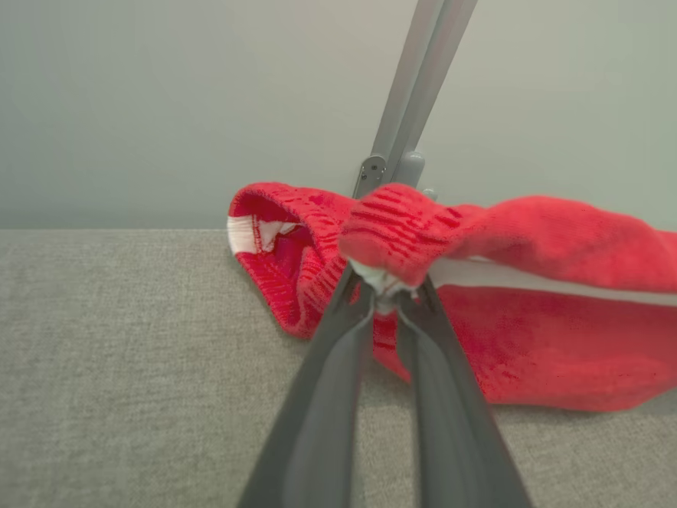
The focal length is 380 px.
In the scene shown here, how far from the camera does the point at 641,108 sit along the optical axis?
540 millimetres

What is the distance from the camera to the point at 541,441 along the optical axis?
5.57 inches

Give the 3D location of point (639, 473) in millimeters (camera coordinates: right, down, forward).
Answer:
(121, 89, 139)

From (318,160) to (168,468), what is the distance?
1.445 feet

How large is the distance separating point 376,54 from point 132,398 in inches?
16.28

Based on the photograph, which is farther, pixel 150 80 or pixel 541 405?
pixel 150 80

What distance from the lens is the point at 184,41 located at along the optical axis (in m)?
0.371

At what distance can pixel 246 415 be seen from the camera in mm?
127

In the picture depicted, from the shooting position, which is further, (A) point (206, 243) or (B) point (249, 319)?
(A) point (206, 243)

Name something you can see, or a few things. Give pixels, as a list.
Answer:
- red garment [572,342]

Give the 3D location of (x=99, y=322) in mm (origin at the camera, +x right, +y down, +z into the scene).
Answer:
(-84, 24, 139)

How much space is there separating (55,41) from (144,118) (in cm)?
10.0

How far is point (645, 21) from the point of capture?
0.432m

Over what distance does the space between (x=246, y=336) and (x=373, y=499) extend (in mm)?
71

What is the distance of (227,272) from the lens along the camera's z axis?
6.75 inches

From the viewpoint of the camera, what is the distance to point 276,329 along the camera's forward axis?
15.4 centimetres

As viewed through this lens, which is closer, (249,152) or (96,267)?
(96,267)

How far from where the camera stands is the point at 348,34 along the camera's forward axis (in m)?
0.392
